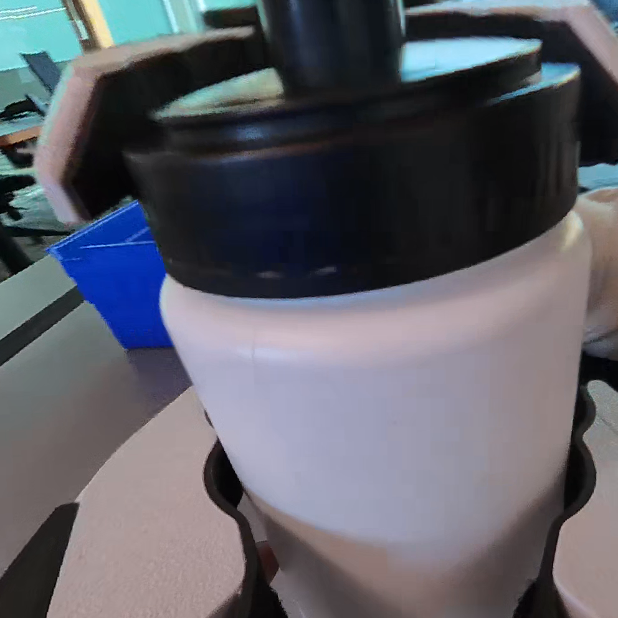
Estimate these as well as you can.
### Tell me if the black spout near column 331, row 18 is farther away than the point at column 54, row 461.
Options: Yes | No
No

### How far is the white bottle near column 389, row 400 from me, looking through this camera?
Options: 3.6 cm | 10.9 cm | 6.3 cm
6.3 cm

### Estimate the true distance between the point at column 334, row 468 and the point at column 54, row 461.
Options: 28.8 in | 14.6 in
14.6 in

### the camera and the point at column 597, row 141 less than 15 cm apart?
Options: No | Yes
Yes

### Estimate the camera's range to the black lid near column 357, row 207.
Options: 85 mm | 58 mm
58 mm

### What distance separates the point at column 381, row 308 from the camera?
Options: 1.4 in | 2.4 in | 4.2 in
2.4 in

